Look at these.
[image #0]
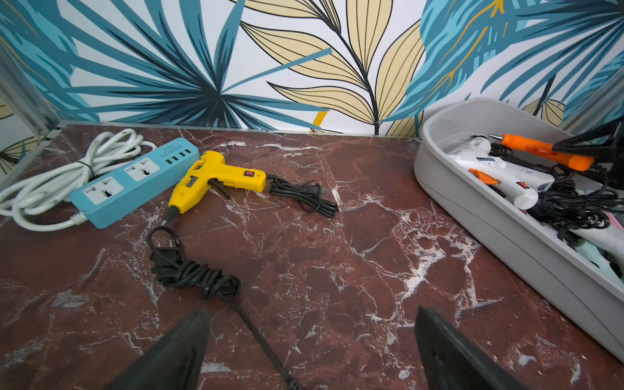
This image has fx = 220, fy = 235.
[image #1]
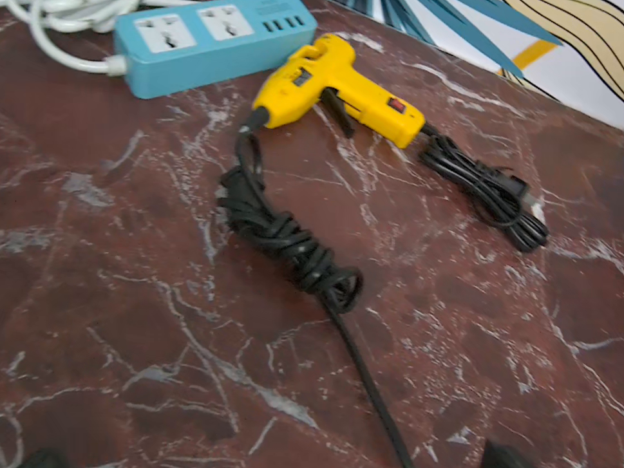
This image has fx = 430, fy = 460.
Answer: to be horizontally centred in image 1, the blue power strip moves right.
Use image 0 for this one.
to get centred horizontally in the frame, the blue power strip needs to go right.
